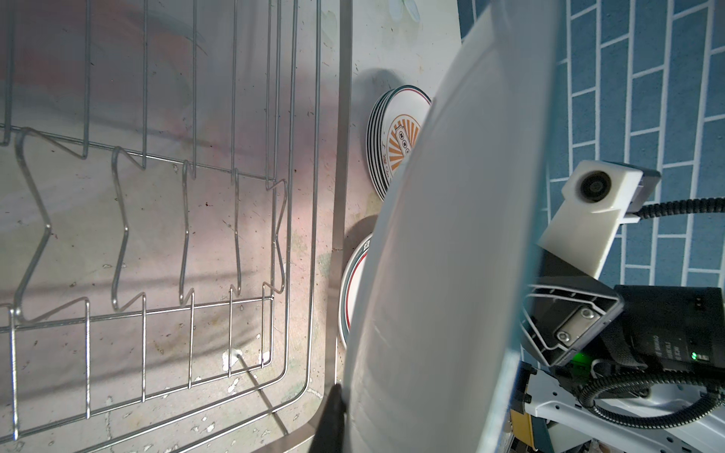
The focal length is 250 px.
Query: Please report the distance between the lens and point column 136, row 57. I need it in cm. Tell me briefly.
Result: That's 20.0 cm.
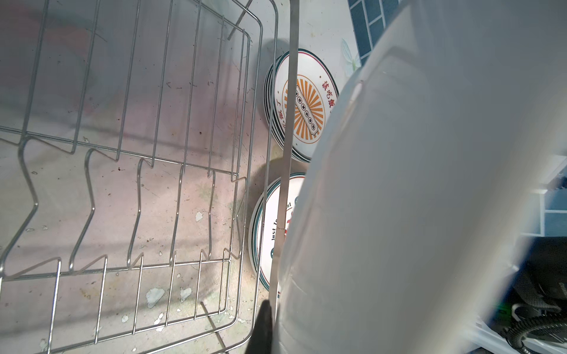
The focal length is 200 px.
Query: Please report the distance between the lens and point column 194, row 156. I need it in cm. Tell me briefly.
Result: That's 26.5 cm.
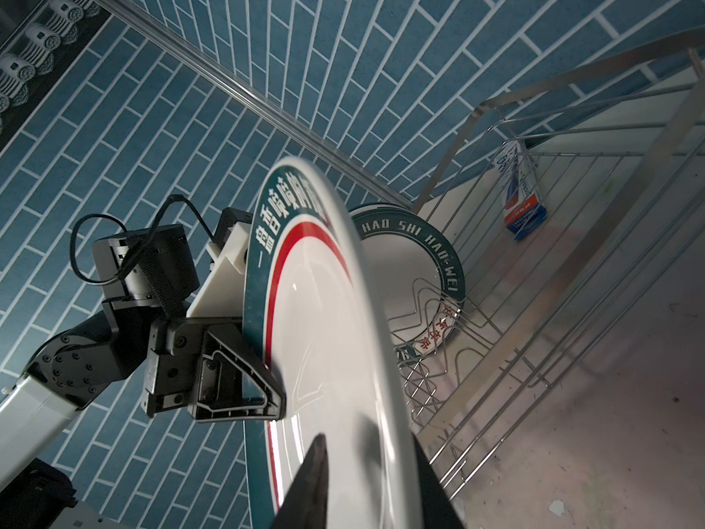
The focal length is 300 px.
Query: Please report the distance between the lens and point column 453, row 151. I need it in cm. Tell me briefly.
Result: That's 45.1 cm.
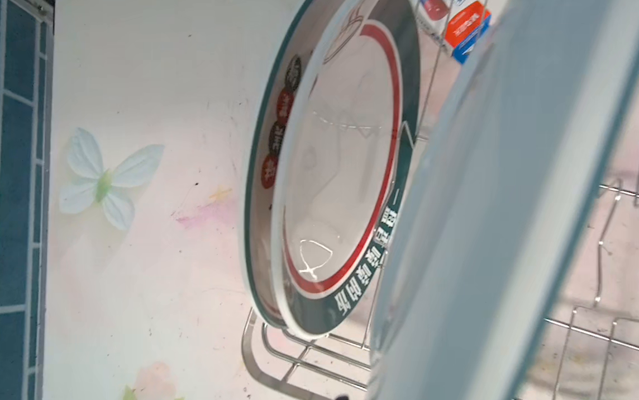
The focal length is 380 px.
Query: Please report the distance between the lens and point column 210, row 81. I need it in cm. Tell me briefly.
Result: That's 39.8 cm.
